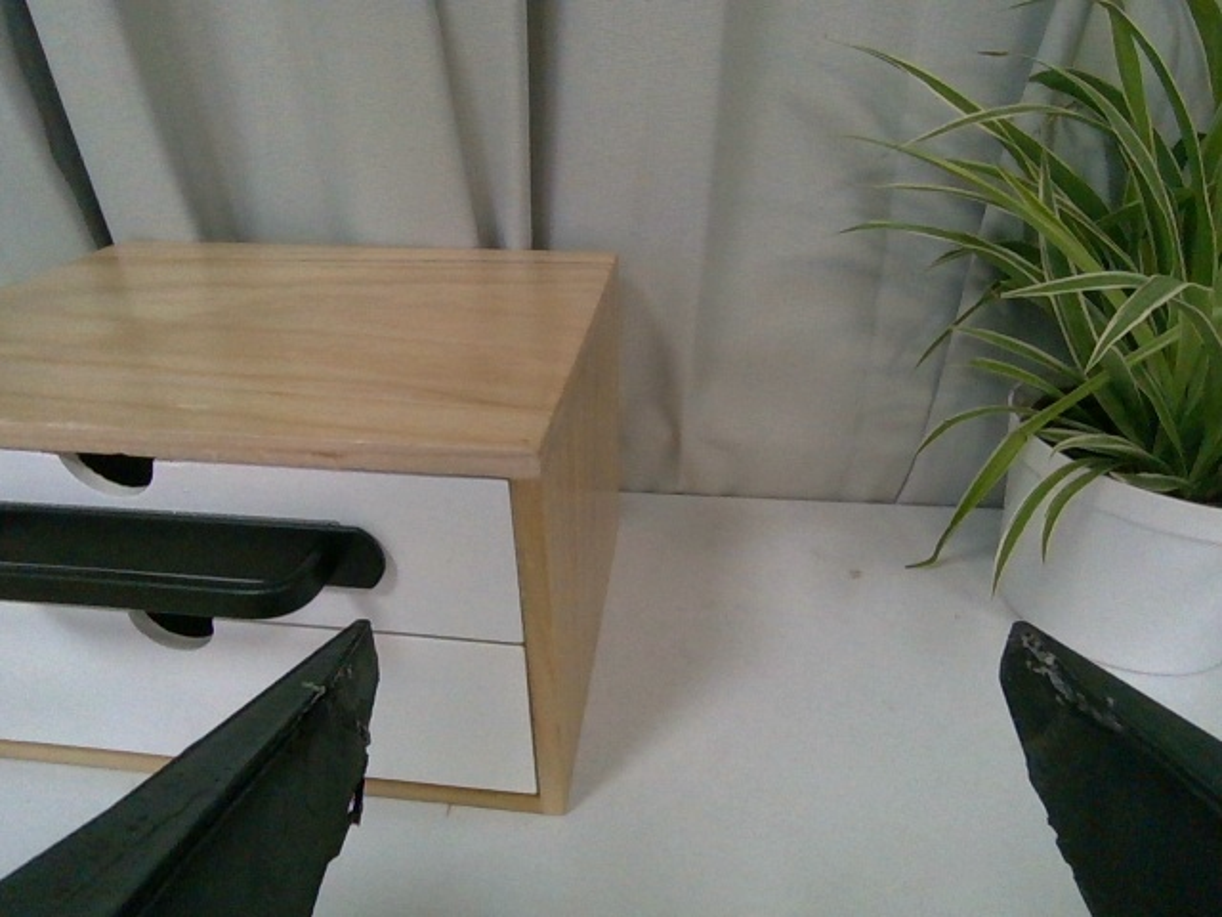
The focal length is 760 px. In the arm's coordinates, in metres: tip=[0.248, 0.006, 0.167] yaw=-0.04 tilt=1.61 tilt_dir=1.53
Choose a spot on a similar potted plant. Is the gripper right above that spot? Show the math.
Similar potted plant: at (1127, 562)
Where the gripper would land: below the image
Offset right in the image ≈ 0.276 m
Offset up in the image ≈ 0.268 m
Image right, in the arm's axes = (cos(yaw), sin(yaw)) = (cos(-0.04), sin(-0.04)) = (0.999, -0.040)
Image up, in the arm's axes = (-sin(yaw), cos(yaw)) = (0.040, 0.999)
Move = offset right × image right + offset up × image up = 0.276 × (0.999, -0.040) + 0.268 × (0.040, 0.999) = (0.286, 0.257) m
New position = tip + move = (0.248, 0.006) + (0.286, 0.257) = (0.534, 0.263) m
Length of the move = √(0.286² + 0.257²) = 0.385 m
Lined up (within 0.02 m)? 0.385 ≥ 0.02, so no
